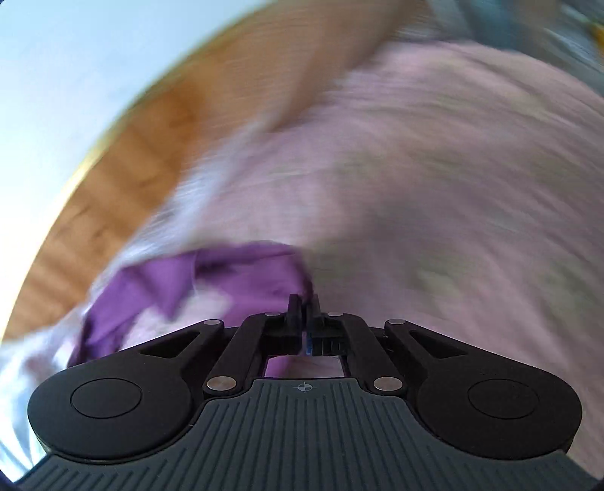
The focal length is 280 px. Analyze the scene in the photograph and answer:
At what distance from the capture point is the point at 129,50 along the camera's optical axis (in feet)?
0.845

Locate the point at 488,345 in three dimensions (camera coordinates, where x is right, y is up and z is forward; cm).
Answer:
(14.2, -7.5, 17.9)

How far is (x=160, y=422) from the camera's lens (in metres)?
0.043

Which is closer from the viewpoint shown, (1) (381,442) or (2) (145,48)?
(1) (381,442)

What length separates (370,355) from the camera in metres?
0.071

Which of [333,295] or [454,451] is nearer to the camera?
[454,451]

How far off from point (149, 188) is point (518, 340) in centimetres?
51.0

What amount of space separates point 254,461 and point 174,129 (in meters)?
0.430

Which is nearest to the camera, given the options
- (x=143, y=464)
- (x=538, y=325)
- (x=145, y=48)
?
(x=143, y=464)

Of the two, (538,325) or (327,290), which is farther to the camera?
(327,290)

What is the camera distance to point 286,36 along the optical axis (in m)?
0.327

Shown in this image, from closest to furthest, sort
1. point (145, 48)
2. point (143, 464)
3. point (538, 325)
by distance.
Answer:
1. point (143, 464)
2. point (538, 325)
3. point (145, 48)

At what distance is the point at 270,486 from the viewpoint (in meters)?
0.033

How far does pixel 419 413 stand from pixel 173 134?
0.439 meters

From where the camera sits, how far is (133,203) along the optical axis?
39.6cm

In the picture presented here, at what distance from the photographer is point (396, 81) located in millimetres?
397

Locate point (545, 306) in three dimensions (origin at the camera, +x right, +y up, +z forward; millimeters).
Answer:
(196, -47, 166)

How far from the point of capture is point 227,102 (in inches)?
14.40

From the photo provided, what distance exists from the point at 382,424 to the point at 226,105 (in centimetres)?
43.1

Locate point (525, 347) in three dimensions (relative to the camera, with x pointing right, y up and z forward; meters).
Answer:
(0.170, -0.076, 0.160)

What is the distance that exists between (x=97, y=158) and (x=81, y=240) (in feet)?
0.522

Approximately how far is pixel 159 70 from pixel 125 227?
0.268m

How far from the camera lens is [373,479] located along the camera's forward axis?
0.111 feet
